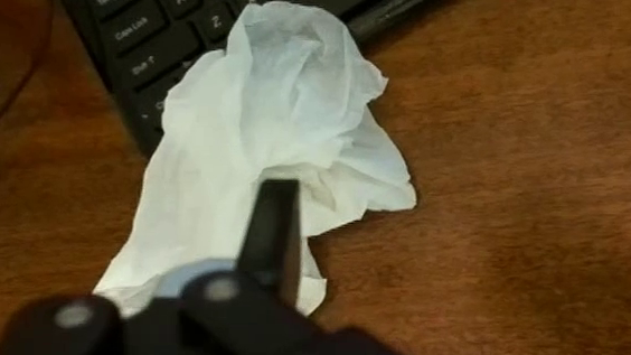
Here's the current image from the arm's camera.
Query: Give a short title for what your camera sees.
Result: Crumpled tissue beside a keyboard
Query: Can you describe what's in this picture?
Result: A crumpled white tissue lies on a brown wooden surface, partly over the corner of a black keyboard, with blurry dark gripper parts in the foreground.
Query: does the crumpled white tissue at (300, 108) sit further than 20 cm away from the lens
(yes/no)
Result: Yes
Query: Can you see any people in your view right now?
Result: No, I can't see any people.
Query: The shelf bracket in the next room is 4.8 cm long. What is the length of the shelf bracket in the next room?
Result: The shelf bracket is 4.8 cm long.
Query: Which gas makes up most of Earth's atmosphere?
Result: Nitrogen makes up most of Earth's atmosphere.
